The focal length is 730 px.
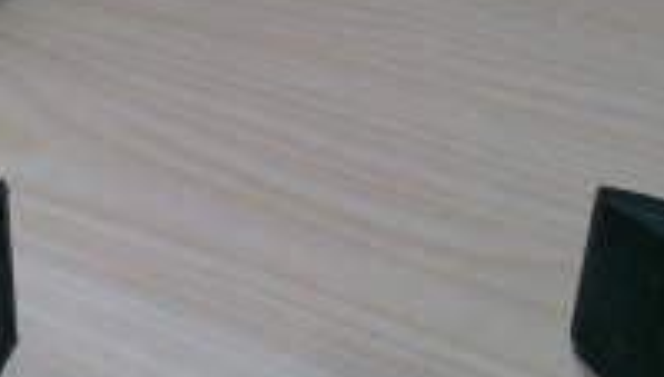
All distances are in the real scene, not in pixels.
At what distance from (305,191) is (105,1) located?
0.116m

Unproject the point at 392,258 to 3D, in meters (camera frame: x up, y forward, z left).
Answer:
(-0.017, 0.181, -0.014)

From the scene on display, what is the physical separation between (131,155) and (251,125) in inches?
1.48

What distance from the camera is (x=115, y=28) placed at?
23.8 cm

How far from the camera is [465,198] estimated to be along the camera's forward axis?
20.3 cm

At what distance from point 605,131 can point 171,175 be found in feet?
0.450

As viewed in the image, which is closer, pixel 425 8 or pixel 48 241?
pixel 48 241

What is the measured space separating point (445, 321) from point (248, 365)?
47mm

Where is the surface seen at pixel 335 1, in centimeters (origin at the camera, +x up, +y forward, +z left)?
(7.1, 27.8, 0.0)

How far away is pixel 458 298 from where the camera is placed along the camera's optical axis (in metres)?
0.175

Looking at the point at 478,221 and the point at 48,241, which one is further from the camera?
the point at 478,221

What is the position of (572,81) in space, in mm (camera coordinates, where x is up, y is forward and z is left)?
(37, 260, -80)

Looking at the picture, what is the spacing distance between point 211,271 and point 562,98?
0.463 feet

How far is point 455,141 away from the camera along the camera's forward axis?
0.728 ft

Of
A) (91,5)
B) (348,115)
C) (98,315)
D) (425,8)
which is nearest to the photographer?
(98,315)

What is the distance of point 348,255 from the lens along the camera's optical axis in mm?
179

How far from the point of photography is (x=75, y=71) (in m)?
0.216

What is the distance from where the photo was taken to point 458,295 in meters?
0.176

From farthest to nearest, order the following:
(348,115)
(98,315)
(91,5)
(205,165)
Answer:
(91,5)
(348,115)
(205,165)
(98,315)

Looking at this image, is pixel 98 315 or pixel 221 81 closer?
pixel 98 315

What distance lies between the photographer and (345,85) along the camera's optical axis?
0.770ft

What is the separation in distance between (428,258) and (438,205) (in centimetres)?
2.1

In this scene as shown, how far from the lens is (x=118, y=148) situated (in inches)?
7.58
